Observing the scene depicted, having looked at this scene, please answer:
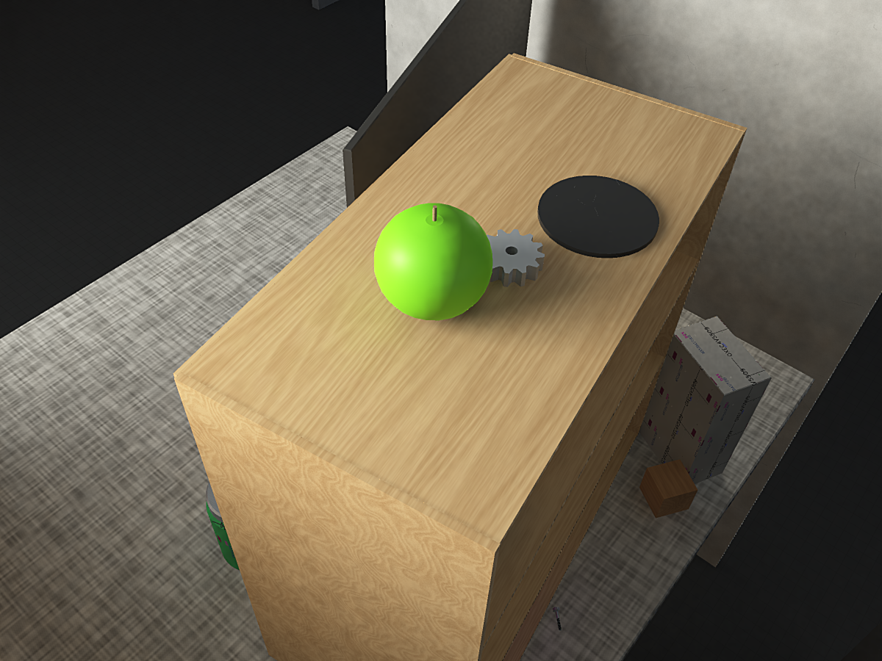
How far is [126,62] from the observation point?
2.833m

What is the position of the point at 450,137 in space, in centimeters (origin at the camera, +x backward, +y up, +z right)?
(-66.2, 15.4, 0.7)

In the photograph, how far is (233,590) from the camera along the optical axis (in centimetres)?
86.0

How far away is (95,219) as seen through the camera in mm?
2290

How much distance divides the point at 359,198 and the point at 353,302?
106 mm

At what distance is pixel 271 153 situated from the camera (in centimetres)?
251.4

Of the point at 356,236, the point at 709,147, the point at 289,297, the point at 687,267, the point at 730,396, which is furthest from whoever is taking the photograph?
the point at 730,396

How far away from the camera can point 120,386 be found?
1033 mm

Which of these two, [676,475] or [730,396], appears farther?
[676,475]

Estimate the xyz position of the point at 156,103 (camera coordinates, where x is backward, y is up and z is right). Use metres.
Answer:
(-2.676, 0.735, -0.918)

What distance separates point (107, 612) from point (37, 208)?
1.788m

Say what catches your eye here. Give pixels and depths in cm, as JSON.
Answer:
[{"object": "coaster", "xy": [597, 217], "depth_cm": 59.5}, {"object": "box", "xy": [703, 399], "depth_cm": 85.7}]

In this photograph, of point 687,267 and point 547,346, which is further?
point 687,267

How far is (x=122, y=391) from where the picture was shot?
1029mm

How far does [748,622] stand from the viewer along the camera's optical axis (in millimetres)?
1573

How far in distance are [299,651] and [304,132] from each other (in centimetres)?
207.6

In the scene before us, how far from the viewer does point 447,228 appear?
487 millimetres

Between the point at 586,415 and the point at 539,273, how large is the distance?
0.154 metres
